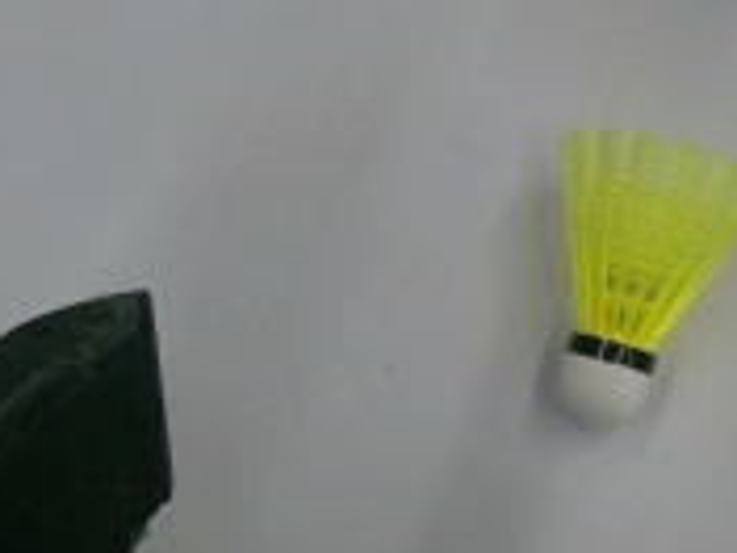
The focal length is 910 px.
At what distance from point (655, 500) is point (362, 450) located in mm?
90

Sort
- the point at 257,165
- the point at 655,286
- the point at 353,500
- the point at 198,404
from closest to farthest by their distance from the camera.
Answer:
the point at 655,286 < the point at 353,500 < the point at 198,404 < the point at 257,165

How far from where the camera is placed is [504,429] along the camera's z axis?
27.8cm

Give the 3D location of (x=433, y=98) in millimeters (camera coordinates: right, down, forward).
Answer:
(24, -65, 331)

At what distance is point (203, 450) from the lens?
0.30 m

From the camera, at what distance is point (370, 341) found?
11.78 inches

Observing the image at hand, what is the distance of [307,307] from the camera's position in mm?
309

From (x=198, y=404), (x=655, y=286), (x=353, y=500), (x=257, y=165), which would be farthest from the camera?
(x=257, y=165)

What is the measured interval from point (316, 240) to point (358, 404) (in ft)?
0.20

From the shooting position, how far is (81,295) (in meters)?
0.33

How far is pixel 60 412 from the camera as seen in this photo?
0.07 m

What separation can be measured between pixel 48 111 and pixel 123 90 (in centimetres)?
2.9

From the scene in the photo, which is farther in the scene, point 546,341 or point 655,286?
point 546,341

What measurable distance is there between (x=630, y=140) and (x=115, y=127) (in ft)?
0.65

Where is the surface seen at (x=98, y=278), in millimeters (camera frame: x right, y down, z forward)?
(-90, 1, 330)

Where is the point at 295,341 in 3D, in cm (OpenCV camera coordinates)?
(-2.3, 2.1, 30.5)

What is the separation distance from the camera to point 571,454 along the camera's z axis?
271 millimetres

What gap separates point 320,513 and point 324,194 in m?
0.11

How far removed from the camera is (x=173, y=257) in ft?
1.07

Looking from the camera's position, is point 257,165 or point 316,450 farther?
point 257,165

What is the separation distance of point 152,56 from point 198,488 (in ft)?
0.55

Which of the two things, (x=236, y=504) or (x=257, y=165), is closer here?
(x=236, y=504)

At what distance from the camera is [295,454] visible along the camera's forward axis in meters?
0.29
